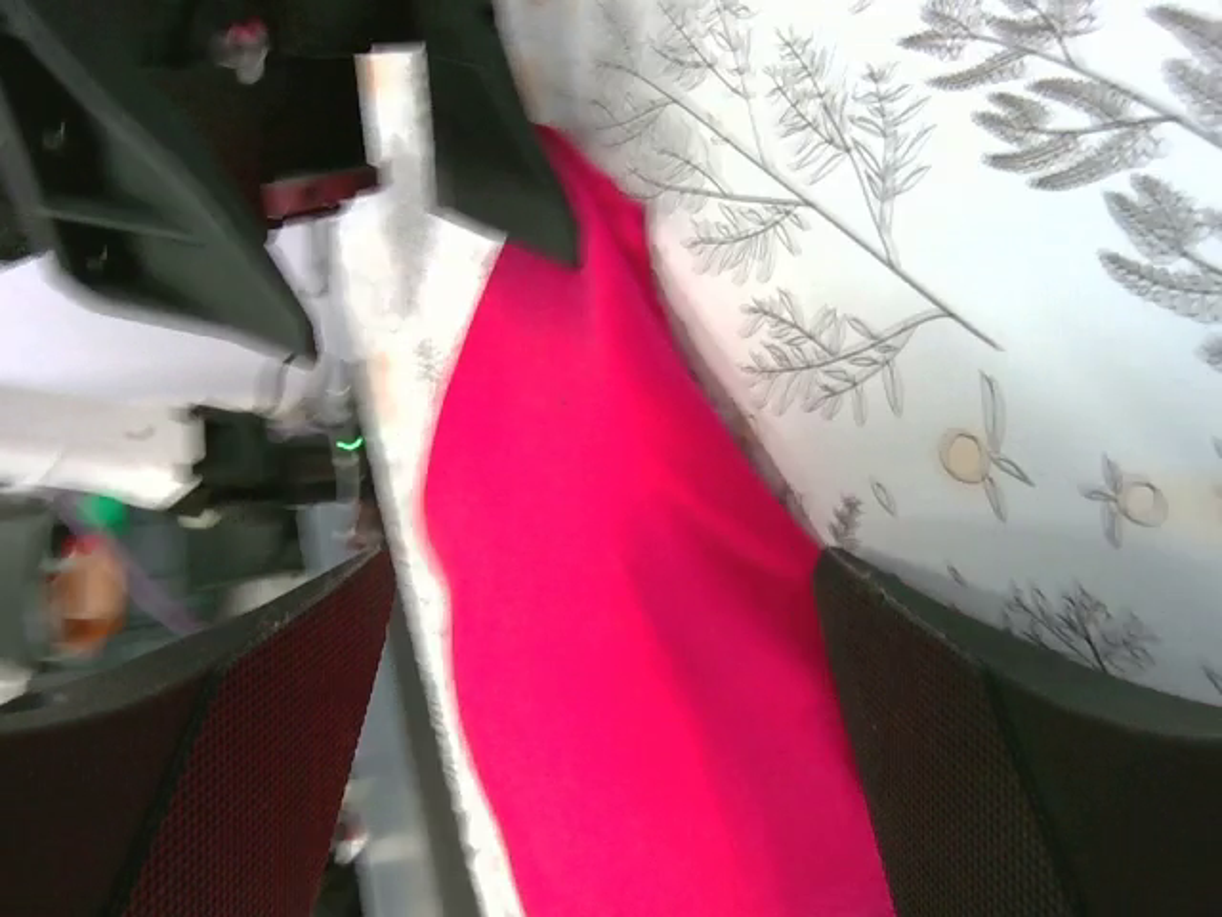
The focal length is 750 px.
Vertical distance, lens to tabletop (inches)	4.3
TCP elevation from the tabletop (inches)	1.7
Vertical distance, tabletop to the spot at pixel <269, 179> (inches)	3.6
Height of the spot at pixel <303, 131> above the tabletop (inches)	3.2
